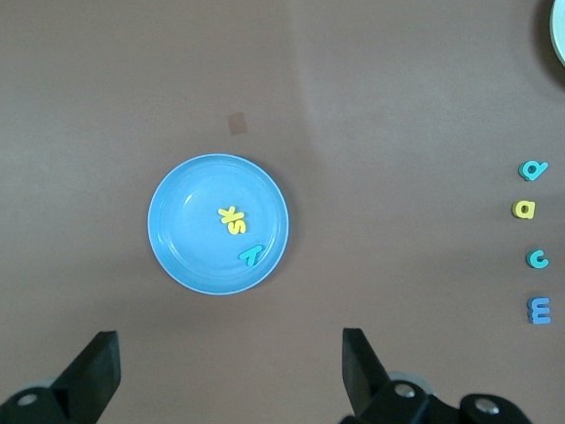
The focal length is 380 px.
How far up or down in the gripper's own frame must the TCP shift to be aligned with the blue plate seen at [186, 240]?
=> 3.8 centimetres down
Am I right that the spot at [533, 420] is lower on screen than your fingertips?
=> yes
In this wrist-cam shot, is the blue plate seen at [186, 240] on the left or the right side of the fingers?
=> left
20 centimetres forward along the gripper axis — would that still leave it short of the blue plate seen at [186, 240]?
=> yes
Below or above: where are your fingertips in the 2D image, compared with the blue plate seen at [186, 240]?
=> below
